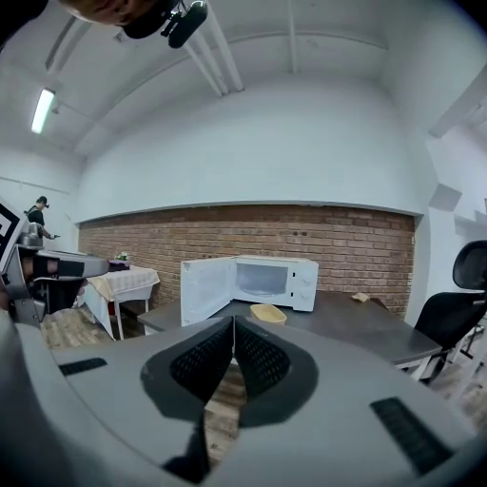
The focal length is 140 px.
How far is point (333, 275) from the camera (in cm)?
96.5
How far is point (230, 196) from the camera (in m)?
1.086
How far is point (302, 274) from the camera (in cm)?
62.7
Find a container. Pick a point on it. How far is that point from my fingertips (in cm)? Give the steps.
Where the fingertips would meet: pixel (226, 313), depth: about 10.7 cm
Container: pixel (268, 311), depth: about 58.2 cm
Forward = object depth - fingertip depth = 58.2 - 10.7 = 47.5 cm
Right of the fingertips: about 15.2 cm
Down from the fingertips: about 23.1 cm
Straight-line distance = sqrt(forward^2 + right^2 + down^2) = sqrt(47.5^2 + 15.2^2 + 23.1^2) = 55.0 cm
